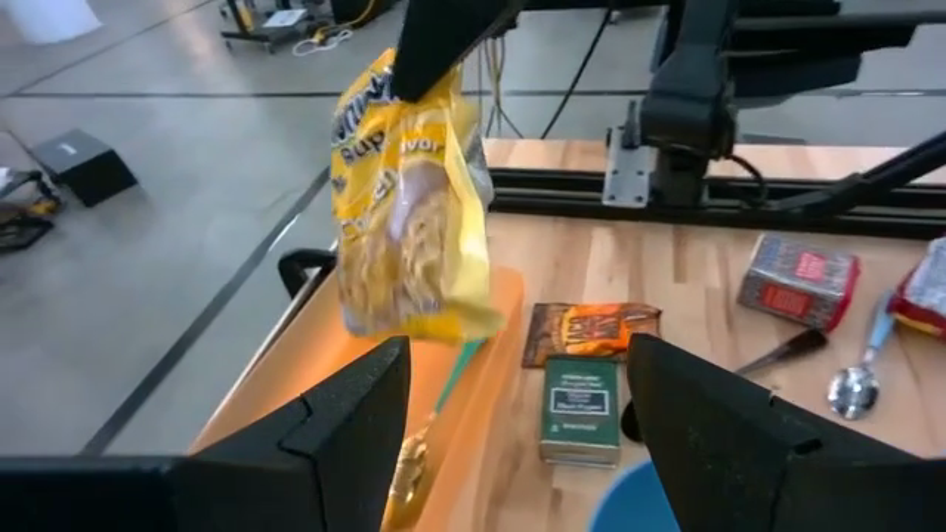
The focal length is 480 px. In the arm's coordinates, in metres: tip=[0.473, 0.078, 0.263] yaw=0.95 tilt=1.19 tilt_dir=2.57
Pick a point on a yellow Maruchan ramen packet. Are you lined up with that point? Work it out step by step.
Yellow Maruchan ramen packet: pixel (407, 207)
Going straight down, the gripper lands: below the image
Error right in the image ≈ -0.033 m
Error up in the image ≈ 0.061 m
Image right, in the arm's axes = (cos(yaw), sin(yaw)) = (cos(0.95), sin(0.95)) = (0.582, 0.813)
Image up, in the arm's axes = (-sin(yaw), cos(yaw)) = (-0.813, 0.582)
Move = error right × image right + error up × image up = -0.033 × (0.582, 0.813) + 0.061 × (-0.813, 0.582) = (-0.069, 0.009) m
Goal = tip + move = (0.473, 0.078) + (-0.069, 0.009) = (0.404, 0.087) m
Length of the move = √((-0.069)² + 0.009²) = 0.070 m
Lined up (within 0.02 m)? 0.070 ≥ 0.02, so no
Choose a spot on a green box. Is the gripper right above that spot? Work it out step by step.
Green box: pixel (581, 407)
Going straight down, the gripper lands: below the image
Error right in the image ≈ 0.037 m
Error up in the image ≈ 0.134 m
Image right, in the arm's axes = (cos(yaw), sin(yaw)) = (cos(0.95), sin(0.95)) = (0.582, 0.813)
Image up, in the arm's axes = (-sin(yaw), cos(yaw)) = (-0.813, 0.582)
Move = error right × image right + error up × image up = 0.037 × (0.582, 0.813) + 0.134 × (-0.813, 0.582) = (-0.087, 0.108) m
Goal = tip + move = (0.473, 0.078) + (-0.087, 0.108) = (0.386, 0.186) m
Length of the move = √((-0.087)² + 0.108²) = 0.139 m
Lined up (within 0.02 m)? 0.139 ≥ 0.02, so no
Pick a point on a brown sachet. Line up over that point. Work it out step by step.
Brown sachet: pixel (593, 328)
Going straight down, the gripper lands: below the image
Error right in the image ≈ 0.061 m
Error up in the image ≈ 0.218 m
Image right, in the arm's axes = (cos(yaw), sin(yaw)) = (cos(0.95), sin(0.95)) = (0.582, 0.813)
Image up, in the arm's axes = (-sin(yaw), cos(yaw)) = (-0.813, 0.582)
Move = error right × image right + error up × image up = 0.061 × (0.582, 0.813) + 0.218 × (-0.813, 0.582) = (-0.142, 0.176) m
Goal = tip + move = (0.473, 0.078) + (-0.142, 0.176) = (0.331, 0.254) m
Length of the move = √((-0.142)² + 0.176²) = 0.226 m
Already lined up (within 0.02 m)? 0.226 ≥ 0.02, so no
